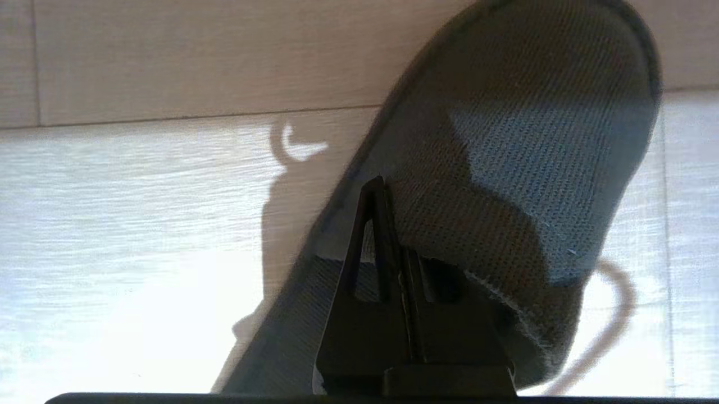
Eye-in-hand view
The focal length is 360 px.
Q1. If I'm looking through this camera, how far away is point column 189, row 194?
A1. 17.8 cm

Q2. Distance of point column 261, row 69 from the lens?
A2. 17.3 cm

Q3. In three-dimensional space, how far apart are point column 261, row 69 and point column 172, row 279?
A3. 11.2 cm

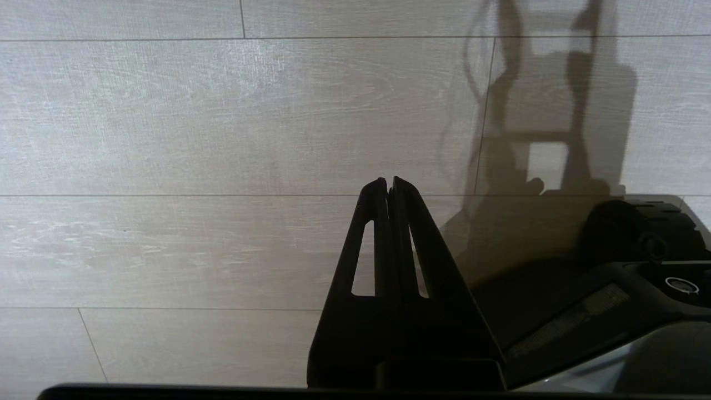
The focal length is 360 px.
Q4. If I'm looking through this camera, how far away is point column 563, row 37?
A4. 41.0 cm

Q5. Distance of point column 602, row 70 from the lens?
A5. 42.3 cm

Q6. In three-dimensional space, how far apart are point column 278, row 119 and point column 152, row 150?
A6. 17.5 cm

